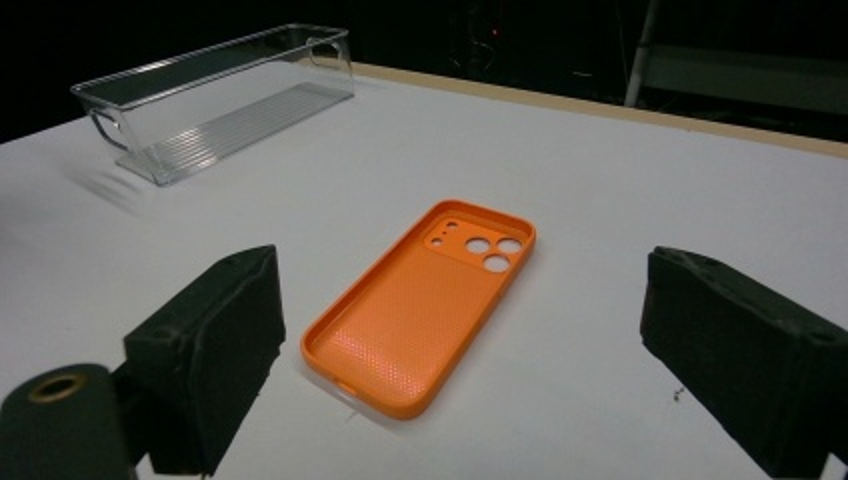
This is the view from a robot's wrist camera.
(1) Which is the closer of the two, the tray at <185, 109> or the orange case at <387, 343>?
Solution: It looks like the orange case is nearer.
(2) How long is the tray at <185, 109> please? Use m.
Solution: Probably 0.255 m.
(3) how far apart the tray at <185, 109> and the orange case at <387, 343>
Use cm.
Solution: Somewhere around 29.0 cm.
